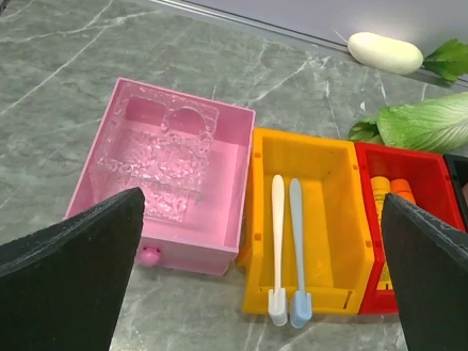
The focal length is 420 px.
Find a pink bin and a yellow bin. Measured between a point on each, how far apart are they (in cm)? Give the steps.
Pink bin: pixel (174, 144), depth ≈ 48.9 cm
Yellow bin: pixel (339, 255), depth ≈ 45.7 cm
Difference in the image plane ≈ 22.5 cm
Depth difference = 48.9 - 45.7 = 3.2 cm
Total distance = √(difference in the image plane² + depth difference²) = √(22.5² + 3.2²) = 22.7 cm
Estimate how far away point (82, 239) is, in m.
0.104
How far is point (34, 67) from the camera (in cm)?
49.5
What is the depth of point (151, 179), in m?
0.453
